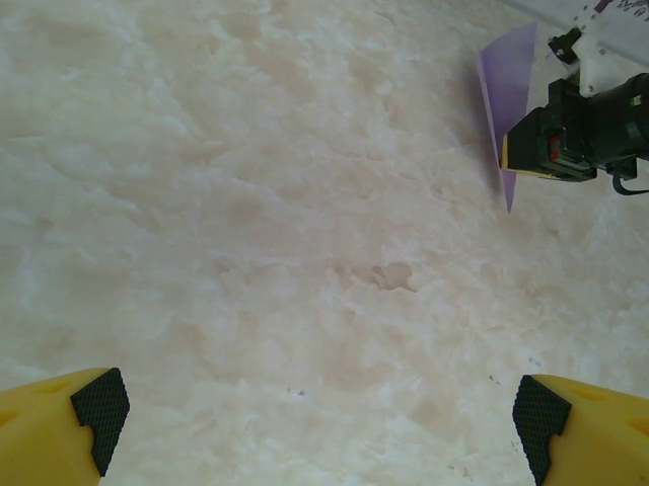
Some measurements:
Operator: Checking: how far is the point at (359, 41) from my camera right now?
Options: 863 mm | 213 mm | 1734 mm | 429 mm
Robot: 429 mm
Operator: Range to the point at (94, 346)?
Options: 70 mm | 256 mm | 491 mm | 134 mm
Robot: 256 mm
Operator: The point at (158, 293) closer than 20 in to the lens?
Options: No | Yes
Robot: Yes
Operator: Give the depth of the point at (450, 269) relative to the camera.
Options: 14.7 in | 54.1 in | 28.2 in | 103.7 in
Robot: 14.7 in
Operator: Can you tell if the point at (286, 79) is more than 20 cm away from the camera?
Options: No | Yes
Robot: Yes
